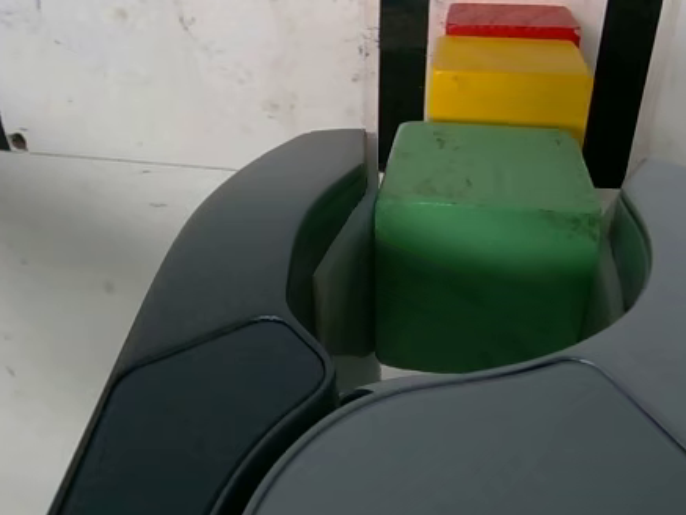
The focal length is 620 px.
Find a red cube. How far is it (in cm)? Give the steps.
Position in the image: (512, 21)
Opposite edges: (448, 16), (578, 25)
Size in pixels = √((578 - 448)² + (25 - 16)²) = 130 px
Real size ≈ 4.0 cm
Distance from the camera = focal length · real size / size in pixels = 620 · 4.0 / 130 = 19.1 cm
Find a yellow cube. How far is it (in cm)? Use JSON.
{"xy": [509, 84], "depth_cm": 15.0}
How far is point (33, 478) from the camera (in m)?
0.39
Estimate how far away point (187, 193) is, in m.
0.27
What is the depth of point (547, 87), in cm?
14.9
